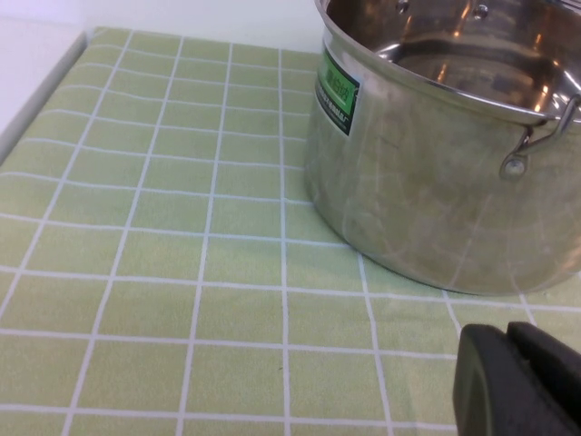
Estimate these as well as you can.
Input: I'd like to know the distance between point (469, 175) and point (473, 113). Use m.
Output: 0.036 m.
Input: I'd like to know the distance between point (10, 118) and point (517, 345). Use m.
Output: 0.430 m.
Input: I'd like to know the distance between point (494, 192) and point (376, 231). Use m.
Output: 0.075 m.
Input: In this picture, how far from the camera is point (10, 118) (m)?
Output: 0.426 m.
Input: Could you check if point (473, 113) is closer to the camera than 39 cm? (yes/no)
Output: Yes.
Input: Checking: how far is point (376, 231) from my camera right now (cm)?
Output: 32.6 cm.
